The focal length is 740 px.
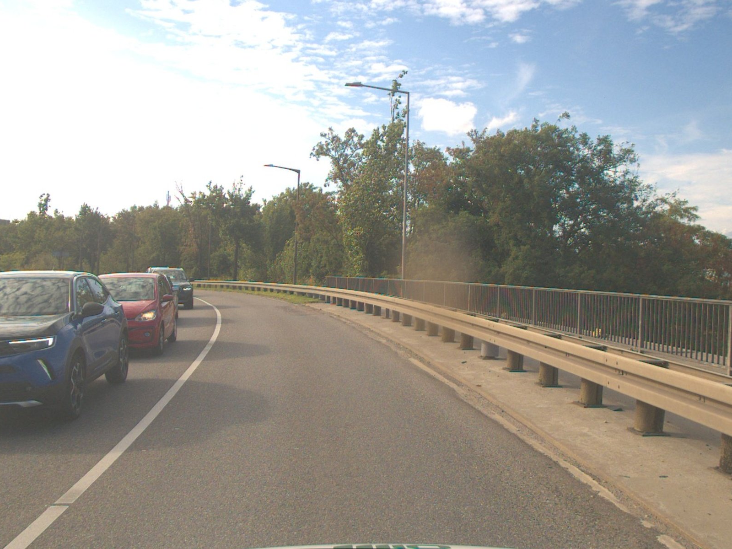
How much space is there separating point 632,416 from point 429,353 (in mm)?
5581

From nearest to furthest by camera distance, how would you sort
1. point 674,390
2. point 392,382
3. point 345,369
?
point 674,390 → point 392,382 → point 345,369

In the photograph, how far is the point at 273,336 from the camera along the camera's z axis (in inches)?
653

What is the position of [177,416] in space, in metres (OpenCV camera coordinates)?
(-2.00, 1.43, 7.82)

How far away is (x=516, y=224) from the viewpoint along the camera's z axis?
99.8ft

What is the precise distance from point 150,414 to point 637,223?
1081 inches

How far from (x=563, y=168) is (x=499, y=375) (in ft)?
79.8

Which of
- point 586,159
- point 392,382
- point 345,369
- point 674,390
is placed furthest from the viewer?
point 586,159

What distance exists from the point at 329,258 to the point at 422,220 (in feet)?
51.2

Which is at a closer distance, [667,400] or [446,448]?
[667,400]

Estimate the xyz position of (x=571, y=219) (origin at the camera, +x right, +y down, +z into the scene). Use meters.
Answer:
(9.36, -2.36, 33.76)

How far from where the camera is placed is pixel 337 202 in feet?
143

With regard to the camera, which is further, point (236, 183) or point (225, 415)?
point (236, 183)

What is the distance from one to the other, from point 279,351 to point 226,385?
3.92 metres

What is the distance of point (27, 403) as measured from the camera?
6963 mm

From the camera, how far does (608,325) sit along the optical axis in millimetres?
13827

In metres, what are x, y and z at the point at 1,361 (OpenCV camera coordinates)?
(-3.44, 0.78, 6.93)

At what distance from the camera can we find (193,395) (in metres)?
9.05

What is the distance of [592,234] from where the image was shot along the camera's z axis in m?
30.4

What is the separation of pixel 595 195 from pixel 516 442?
88.1ft

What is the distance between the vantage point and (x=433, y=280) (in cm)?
2960

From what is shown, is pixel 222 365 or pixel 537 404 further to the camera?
pixel 222 365

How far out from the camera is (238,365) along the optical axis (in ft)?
39.0
